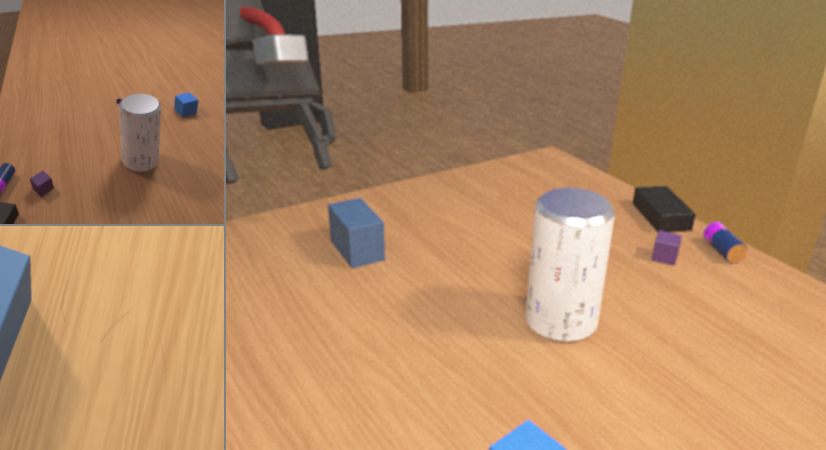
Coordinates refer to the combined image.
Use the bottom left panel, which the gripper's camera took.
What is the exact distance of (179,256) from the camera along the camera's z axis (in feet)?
0.718

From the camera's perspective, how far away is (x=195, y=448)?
0.190 m

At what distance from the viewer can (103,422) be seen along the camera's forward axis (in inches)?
7.33

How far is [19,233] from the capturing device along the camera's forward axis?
207mm

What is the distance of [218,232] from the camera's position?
0.227 meters

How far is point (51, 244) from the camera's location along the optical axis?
20.8 centimetres

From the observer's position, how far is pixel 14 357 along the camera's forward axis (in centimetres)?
18.8

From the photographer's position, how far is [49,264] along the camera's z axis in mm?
204
